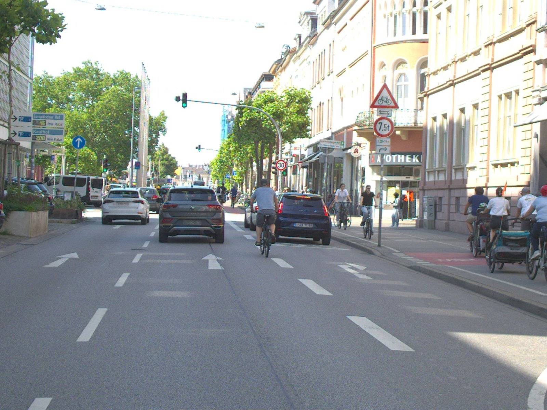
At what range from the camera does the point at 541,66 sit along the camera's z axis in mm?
35409

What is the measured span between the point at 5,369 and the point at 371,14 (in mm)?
63656

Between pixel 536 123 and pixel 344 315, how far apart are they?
19630 millimetres

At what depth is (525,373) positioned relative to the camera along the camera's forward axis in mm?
10658

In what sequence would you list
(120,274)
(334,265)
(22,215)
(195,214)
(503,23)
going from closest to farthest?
(120,274)
(334,265)
(195,214)
(22,215)
(503,23)

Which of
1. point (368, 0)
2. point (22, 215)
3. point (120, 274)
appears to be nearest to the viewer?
point (120, 274)

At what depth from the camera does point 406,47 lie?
6422 cm

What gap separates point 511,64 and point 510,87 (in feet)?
2.48

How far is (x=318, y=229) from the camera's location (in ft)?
112

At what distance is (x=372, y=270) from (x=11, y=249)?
27.8 feet

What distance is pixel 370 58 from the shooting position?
71.5 meters

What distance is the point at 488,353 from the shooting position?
12026 millimetres

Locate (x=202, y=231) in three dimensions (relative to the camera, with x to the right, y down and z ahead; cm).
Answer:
(-187, 69, 3077)

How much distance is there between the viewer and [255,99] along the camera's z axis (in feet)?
255

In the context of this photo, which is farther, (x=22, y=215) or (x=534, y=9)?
(x=534, y=9)

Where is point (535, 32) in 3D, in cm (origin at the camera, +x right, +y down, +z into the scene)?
(816, -536, 3672)

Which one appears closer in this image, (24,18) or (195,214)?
(195,214)

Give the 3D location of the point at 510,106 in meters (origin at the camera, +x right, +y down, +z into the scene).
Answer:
(7.96, -3.30, 39.55)

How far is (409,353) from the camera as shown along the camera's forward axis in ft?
37.8

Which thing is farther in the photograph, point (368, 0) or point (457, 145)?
point (368, 0)

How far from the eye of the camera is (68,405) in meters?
8.15

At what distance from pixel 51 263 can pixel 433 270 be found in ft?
26.1

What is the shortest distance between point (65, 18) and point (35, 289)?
18873mm
